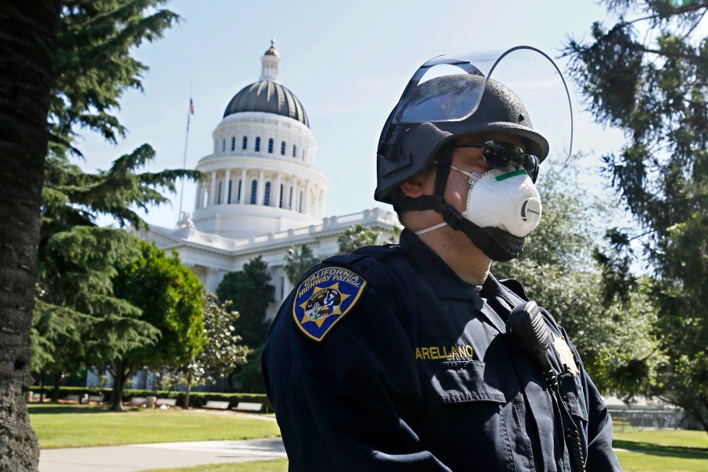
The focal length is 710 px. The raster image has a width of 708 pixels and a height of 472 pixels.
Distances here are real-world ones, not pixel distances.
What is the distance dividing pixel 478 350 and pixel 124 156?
50.5 feet

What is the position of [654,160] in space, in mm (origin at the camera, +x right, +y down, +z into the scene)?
(5568, -1390, 13164)

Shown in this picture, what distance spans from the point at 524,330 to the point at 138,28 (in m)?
15.1

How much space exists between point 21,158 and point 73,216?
11.6 meters

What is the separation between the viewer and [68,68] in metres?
14.8

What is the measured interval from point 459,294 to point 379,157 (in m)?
0.53

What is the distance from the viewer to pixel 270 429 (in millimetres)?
23203

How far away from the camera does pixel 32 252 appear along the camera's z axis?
6297 mm

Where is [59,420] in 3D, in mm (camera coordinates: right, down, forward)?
(-8722, 5462, 21062)

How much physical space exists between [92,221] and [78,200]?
2.91 feet

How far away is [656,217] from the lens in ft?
42.7

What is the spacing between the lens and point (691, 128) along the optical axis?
1259 centimetres

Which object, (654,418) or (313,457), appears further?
(654,418)

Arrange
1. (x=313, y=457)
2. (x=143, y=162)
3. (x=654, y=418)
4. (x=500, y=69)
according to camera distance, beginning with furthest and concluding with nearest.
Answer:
(x=654, y=418) > (x=143, y=162) > (x=500, y=69) > (x=313, y=457)

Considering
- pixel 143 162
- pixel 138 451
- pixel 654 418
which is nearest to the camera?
pixel 138 451

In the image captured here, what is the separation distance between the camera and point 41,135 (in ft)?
21.5

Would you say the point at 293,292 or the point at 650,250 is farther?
the point at 650,250

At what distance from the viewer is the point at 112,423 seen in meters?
21.0

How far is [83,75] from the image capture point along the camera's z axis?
15.5m

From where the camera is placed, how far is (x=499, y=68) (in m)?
2.42

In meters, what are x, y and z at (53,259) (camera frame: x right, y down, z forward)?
(-6.96, 0.55, 16.45)

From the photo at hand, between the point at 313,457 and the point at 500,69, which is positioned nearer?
the point at 313,457

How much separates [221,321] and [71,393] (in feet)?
42.1
